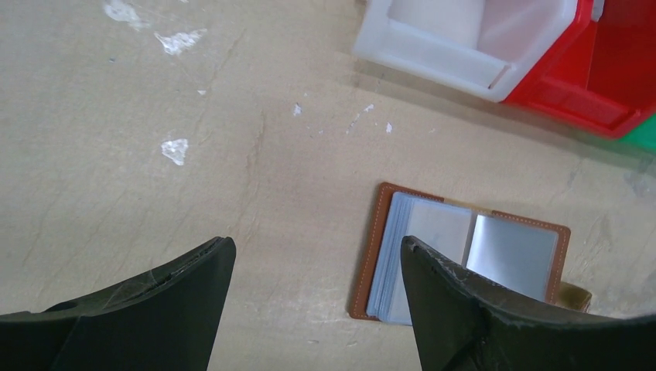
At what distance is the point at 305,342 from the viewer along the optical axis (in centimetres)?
24.1

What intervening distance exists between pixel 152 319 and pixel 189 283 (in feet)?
0.067

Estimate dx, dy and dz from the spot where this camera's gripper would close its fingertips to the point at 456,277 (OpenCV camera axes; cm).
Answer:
(4.3, 0.1, -5.2)

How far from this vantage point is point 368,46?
21.3 centimetres

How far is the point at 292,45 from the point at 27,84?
0.526 feet

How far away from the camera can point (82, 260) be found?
0.663ft

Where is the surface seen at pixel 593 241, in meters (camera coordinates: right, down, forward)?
(0.247, 0.050, 0.312)

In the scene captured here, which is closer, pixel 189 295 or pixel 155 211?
pixel 189 295

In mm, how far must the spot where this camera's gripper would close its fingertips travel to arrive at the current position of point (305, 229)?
91

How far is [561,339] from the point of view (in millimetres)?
47

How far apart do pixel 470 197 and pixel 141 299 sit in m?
0.254

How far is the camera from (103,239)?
205mm

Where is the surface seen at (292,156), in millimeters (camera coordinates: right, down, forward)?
(-29, -23, 235)

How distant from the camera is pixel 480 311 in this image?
7.2cm

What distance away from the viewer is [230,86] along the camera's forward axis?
0.731 feet

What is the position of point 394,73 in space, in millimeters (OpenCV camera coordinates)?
(47, -88, 254)

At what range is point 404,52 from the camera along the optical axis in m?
0.217

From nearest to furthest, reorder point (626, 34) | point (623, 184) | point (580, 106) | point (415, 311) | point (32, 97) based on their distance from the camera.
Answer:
point (415, 311)
point (32, 97)
point (580, 106)
point (626, 34)
point (623, 184)

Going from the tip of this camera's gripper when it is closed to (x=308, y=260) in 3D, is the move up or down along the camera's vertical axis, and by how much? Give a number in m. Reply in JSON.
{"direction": "down", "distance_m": 0.027}

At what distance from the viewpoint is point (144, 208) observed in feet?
0.691

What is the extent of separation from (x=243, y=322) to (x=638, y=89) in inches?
13.86

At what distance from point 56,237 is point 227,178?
0.346 ft

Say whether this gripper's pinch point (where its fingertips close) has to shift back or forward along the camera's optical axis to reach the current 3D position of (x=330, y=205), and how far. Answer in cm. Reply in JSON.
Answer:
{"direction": "forward", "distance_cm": 9.5}

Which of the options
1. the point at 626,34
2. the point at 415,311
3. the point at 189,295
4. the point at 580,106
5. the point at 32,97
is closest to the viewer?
the point at 189,295

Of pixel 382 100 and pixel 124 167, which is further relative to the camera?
pixel 382 100

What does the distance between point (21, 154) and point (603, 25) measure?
45.8cm

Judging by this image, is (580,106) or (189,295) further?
(580,106)
